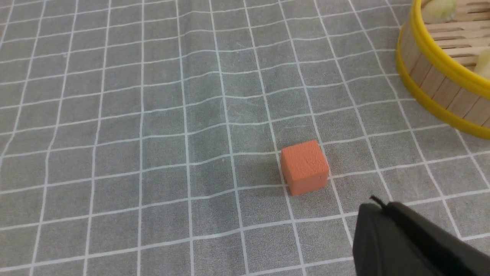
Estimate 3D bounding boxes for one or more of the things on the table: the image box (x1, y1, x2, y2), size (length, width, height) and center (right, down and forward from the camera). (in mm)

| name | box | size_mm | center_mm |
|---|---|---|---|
| orange cube | [281, 140, 329, 196] | [39, 38, 33] | [55, 31, 329] |

